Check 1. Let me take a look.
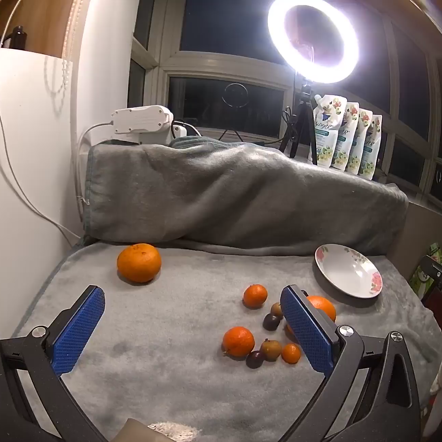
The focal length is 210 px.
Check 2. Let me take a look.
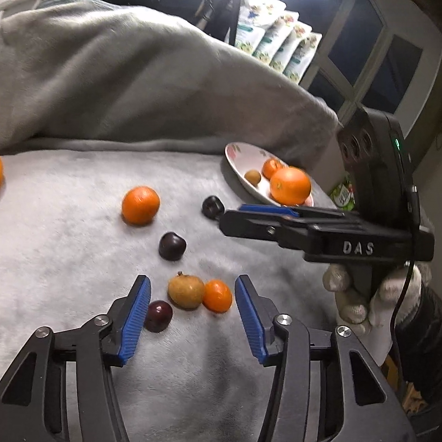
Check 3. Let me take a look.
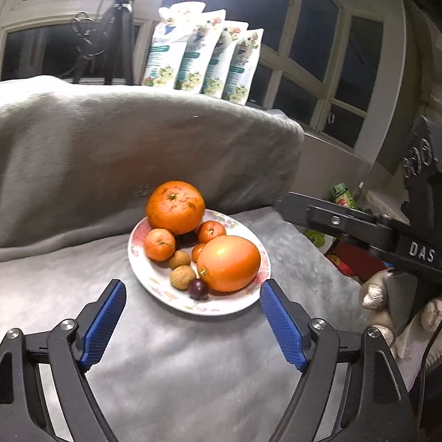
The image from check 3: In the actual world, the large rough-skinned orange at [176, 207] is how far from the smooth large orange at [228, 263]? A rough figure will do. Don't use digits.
Eighty-nine millimetres

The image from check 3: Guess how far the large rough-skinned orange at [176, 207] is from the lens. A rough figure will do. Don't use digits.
Two hundred forty-two millimetres

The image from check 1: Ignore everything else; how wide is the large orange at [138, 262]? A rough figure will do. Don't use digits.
Seventy-four millimetres

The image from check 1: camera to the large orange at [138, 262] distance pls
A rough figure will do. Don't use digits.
Three hundred twelve millimetres

